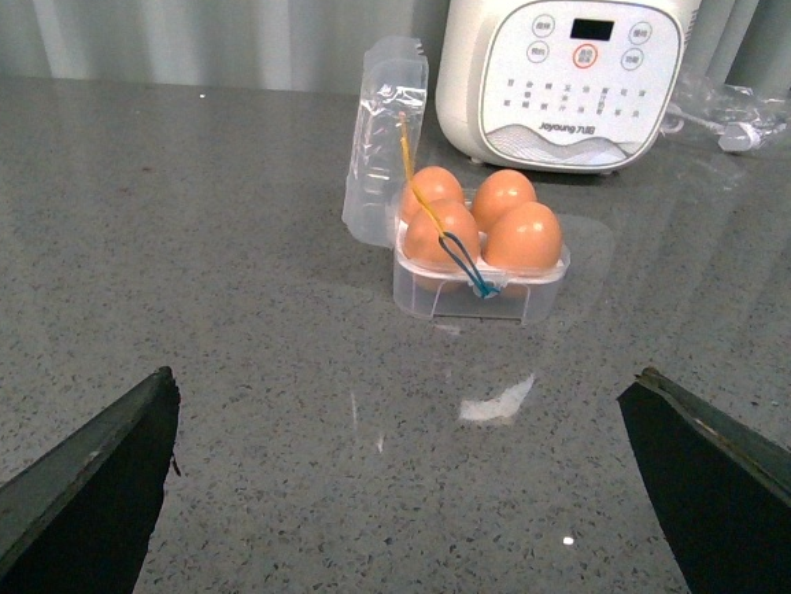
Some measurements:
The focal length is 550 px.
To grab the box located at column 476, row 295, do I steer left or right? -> Right.
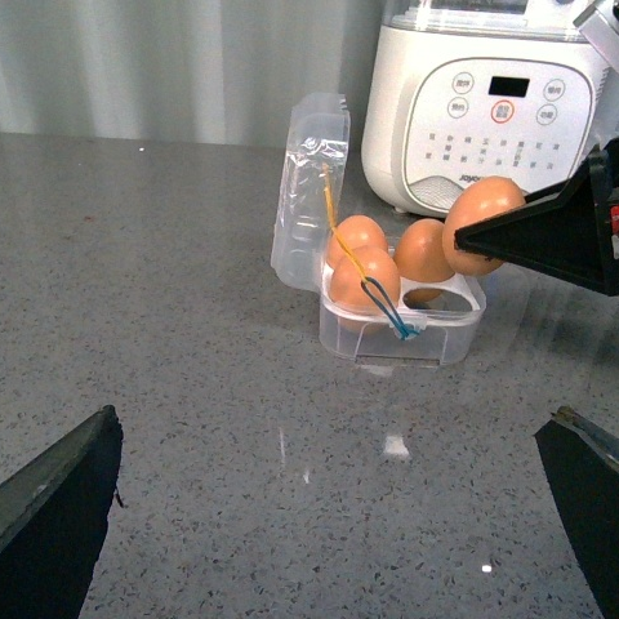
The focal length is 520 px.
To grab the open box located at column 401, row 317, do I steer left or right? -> Right.
